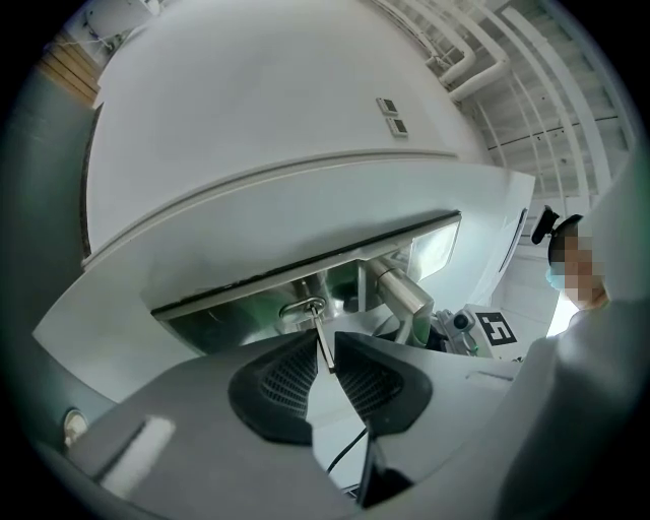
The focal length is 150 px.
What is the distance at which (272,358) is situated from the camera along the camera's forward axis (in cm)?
6.6

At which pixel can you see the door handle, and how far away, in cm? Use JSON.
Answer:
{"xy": [402, 288], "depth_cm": 12.2}

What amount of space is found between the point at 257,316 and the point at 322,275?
0.227 feet

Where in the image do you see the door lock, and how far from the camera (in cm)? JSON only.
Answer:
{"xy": [301, 308], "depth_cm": 13.0}

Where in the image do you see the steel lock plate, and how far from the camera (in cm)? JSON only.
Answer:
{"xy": [229, 317], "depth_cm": 11.9}

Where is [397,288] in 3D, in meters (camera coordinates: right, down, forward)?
(0.062, 0.028, 0.123)

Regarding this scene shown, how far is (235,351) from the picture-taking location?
0.065 meters

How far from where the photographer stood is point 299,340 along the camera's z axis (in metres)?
0.086

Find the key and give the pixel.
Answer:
(323, 343)

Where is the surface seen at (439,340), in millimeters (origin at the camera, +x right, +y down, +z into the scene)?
(139, 103, 147)

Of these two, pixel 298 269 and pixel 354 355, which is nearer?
pixel 354 355

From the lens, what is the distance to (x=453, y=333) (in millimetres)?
143

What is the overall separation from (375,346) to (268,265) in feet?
0.299

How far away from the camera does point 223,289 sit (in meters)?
0.110

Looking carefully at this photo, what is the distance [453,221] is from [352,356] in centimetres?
17.6

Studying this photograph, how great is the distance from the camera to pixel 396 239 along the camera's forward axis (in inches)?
5.15

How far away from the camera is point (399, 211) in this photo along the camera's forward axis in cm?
12.7

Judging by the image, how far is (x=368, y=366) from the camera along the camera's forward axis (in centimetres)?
6.9

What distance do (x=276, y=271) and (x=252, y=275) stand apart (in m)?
0.020

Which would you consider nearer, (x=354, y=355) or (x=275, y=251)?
(x=354, y=355)
